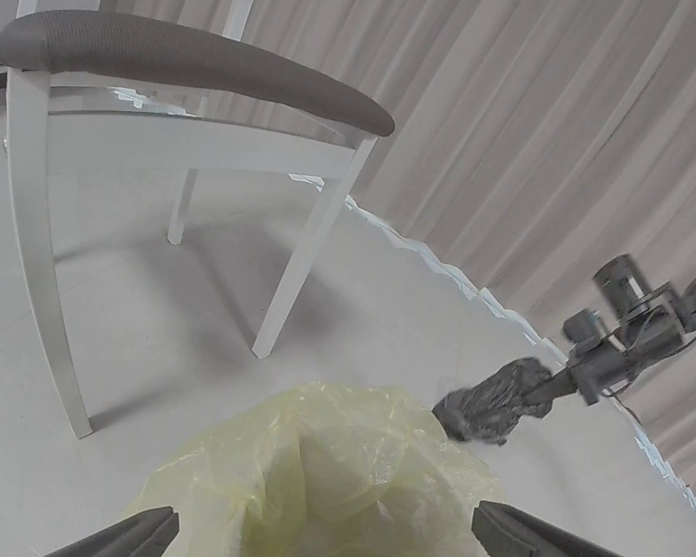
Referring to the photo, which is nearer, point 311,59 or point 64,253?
point 64,253

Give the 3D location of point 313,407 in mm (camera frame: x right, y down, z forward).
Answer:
(-26, 100, 237)

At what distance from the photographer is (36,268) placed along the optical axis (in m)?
0.181

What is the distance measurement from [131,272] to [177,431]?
0.364 m

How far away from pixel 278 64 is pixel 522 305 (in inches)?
57.14

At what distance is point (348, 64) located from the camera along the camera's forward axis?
1256mm

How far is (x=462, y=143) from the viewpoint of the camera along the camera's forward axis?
1.235 metres

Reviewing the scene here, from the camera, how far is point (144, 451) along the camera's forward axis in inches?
13.33

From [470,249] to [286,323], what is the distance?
0.993 meters

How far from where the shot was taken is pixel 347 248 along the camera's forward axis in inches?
44.15

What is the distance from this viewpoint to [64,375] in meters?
0.245

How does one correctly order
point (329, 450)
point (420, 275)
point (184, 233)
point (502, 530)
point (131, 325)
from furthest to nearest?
point (420, 275), point (184, 233), point (131, 325), point (329, 450), point (502, 530)

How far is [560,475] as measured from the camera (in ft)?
2.410

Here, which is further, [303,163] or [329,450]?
[303,163]

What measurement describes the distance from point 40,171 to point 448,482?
40.6cm

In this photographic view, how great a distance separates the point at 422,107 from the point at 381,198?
1.360 feet

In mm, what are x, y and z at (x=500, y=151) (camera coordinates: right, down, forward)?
(599, -519, 1223)

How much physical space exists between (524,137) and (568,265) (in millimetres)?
546

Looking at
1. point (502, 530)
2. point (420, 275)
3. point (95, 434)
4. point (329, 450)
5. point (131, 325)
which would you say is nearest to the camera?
point (502, 530)

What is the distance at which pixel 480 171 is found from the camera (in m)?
1.275

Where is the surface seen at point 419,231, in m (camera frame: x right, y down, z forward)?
(0.312, -0.212, 1.439)

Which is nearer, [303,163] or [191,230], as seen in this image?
[303,163]

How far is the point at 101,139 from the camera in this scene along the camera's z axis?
17.5 cm
